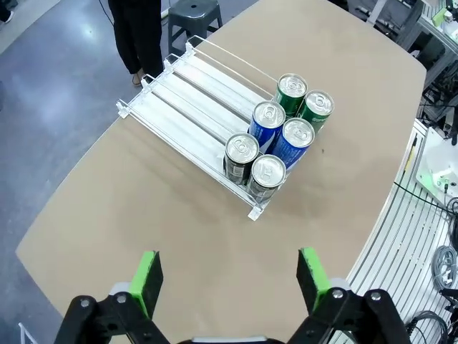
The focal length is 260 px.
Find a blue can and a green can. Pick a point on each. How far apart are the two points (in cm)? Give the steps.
Blue can: pixel (268, 120), depth: about 39.0 cm
Green can: pixel (291, 86), depth: about 41.2 cm
Gap across the image: about 8.0 cm
Depth gap = 41.2 - 39.0 = 2.2 cm
Total distance = sqrt(gap across the image^2 + depth gap^2) = sqrt(8.0^2 + 2.2^2) = 8.3 cm
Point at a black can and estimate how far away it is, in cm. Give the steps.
Location: (242, 146)
Opposite edges: (225, 152), (252, 163)
Size in pixels = sqrt((252 - 225)^2 + (163 - 152)^2) = 29 px
Actual size: about 4.3 cm
Distance from the camera = focal length * actual size / size in pixels = 260 * 4.3 / 29 = 38.6 cm
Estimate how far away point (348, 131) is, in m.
0.553
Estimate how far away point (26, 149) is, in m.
1.443
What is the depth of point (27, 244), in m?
0.437
